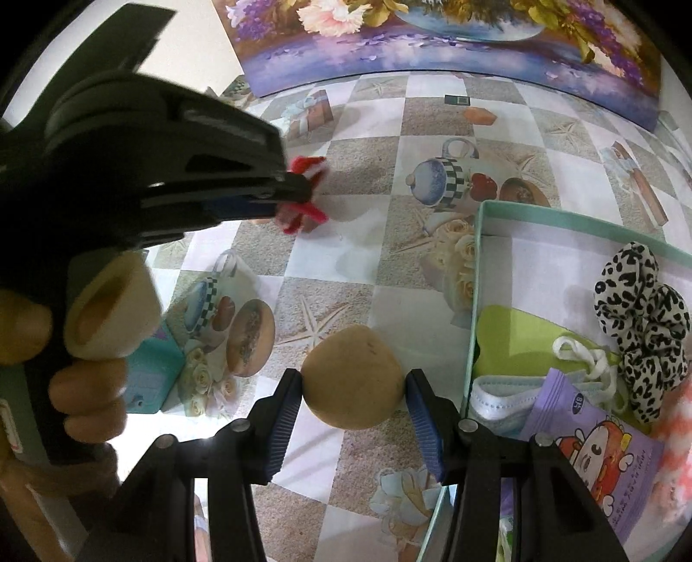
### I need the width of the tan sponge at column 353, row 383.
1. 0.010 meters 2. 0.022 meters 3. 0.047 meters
3

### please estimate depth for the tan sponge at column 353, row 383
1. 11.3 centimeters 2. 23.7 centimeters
1

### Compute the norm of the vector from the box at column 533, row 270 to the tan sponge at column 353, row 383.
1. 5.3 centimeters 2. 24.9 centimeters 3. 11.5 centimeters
3

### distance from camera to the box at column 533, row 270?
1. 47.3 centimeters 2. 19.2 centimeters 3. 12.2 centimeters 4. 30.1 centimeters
3

